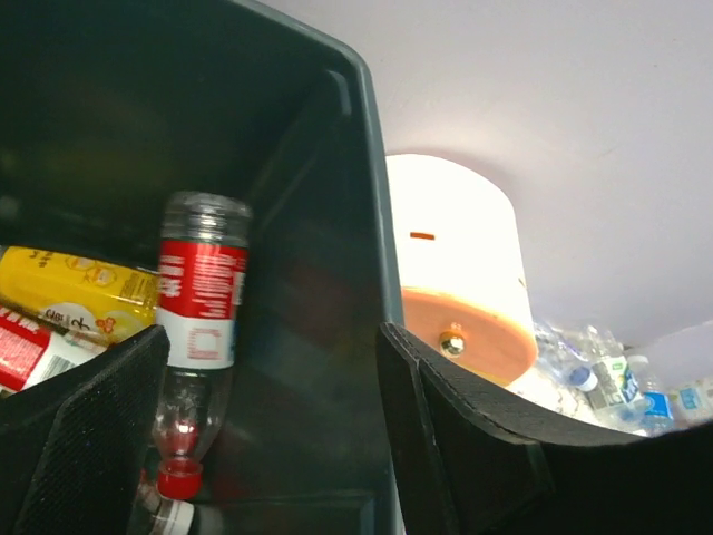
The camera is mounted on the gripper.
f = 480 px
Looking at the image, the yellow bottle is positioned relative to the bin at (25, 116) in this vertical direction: down.
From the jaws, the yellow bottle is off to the left as seen in the photo.
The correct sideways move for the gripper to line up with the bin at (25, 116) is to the left.
